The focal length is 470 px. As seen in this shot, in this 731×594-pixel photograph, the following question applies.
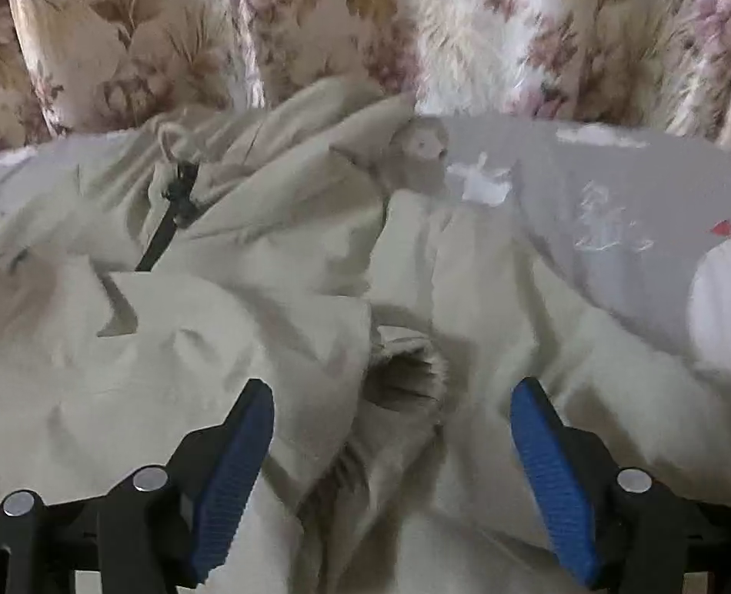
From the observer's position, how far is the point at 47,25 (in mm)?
341

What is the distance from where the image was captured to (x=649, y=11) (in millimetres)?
381

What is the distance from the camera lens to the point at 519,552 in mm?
146

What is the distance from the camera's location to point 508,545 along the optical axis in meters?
0.148

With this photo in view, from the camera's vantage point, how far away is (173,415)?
0.170 meters

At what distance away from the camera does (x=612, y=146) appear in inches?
13.14

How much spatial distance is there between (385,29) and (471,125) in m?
0.182

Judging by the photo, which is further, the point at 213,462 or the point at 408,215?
the point at 408,215

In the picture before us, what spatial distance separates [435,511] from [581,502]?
3.84 inches

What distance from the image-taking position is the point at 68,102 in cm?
41.0

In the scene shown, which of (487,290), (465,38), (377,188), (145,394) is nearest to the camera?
(145,394)

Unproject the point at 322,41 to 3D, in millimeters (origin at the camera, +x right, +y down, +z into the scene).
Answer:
(-45, -250, 418)

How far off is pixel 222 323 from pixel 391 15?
1.333ft

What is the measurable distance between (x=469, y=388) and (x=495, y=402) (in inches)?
0.47

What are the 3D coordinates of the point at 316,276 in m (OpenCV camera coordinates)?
(-0.024, -0.010, 0.235)

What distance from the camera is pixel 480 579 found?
0.142 metres

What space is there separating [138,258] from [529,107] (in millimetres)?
369

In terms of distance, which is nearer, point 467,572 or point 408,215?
point 467,572

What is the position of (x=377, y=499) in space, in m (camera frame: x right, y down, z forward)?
(0.003, 0.068, 0.150)

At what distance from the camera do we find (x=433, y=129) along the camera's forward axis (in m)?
0.361

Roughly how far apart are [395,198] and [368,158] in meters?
0.039

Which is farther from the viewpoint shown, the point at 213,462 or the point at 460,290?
the point at 460,290

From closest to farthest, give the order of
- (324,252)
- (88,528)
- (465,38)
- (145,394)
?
(88,528)
(145,394)
(324,252)
(465,38)
